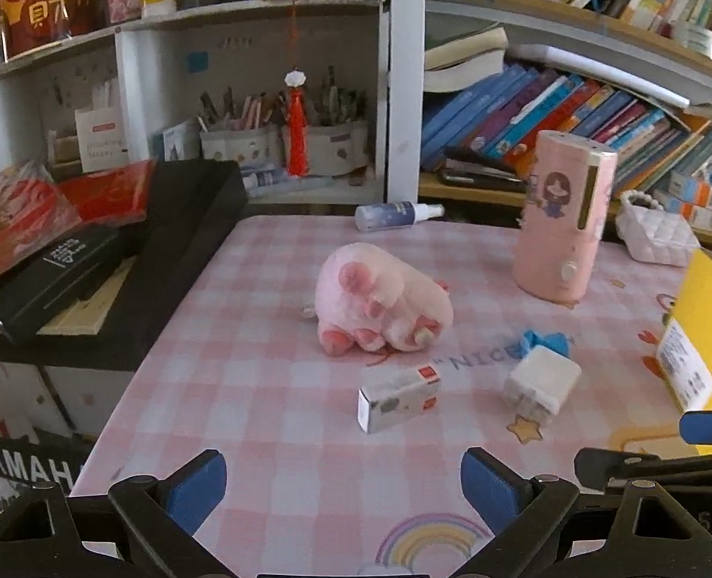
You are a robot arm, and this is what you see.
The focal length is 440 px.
> From where this photo was taken, how far away is pixel (150, 112) (m)?
0.641m.
> Pixel (10, 179) vs pixel (426, 377): is the first one farther from the camera? (yes/no)
Yes.
> More than 0.23m between the camera and pixel (433, 307)? (yes/no)
Yes.
> Kindly provide the distance between pixel (329, 511) and pixel (433, 307). [m]
0.165m.
> Can you tell how far pixel (486, 356) is from the camera (m)?
0.341m.
> What's the camera depth reading for pixel (329, 511) (m)?
0.220m.
> Work out how far pixel (150, 112) is from pixel (486, 356). [m]
0.641m.
> Looking at this photo, what's the depth of pixel (499, 140) (m)?
0.605m.
